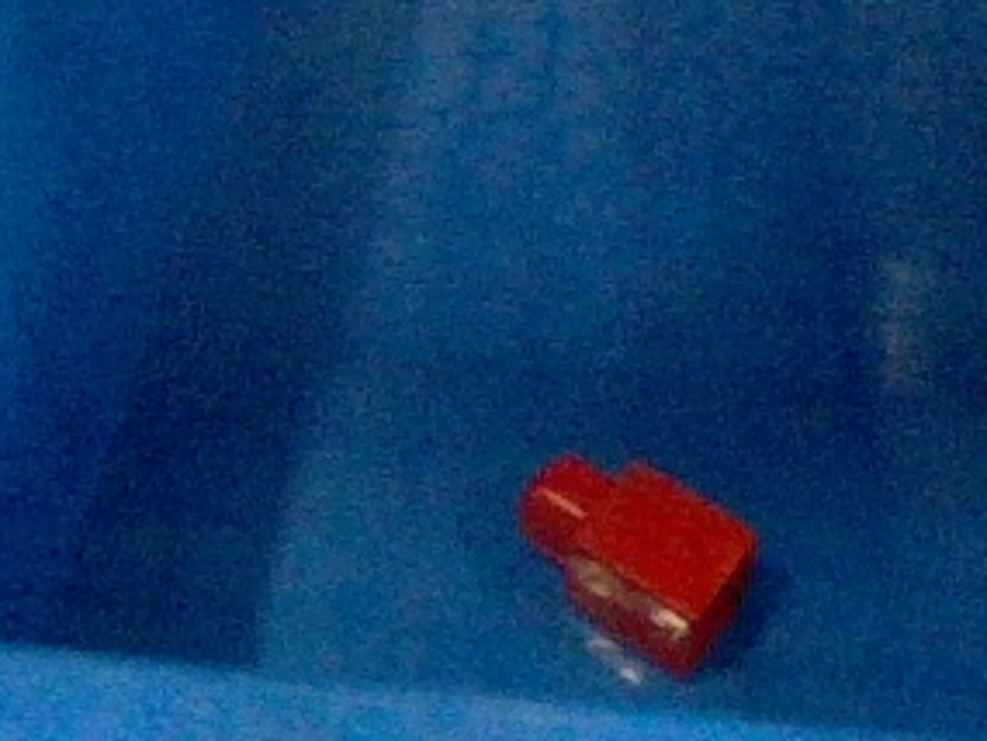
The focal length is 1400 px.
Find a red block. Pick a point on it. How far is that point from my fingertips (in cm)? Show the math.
Where the fingertips would meet: pixel (520, 503), depth ≈ 10.1 cm
Red block: pixel (635, 559), depth ≈ 34.6 cm
Forward = object depth − fingertip depth = 34.6 − 10.1 = 24.5 cm
Right of the fingertips ≈ 5.0 cm
Down from the fingertips ≈ 7.0 cm
Straight-line distance = √(forward² + right² + down²) = √(24.5² + 5.0² + 7.0²) = 26.0 cm
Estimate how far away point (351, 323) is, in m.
0.46
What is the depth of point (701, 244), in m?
0.48
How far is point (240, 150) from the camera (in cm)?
52.4
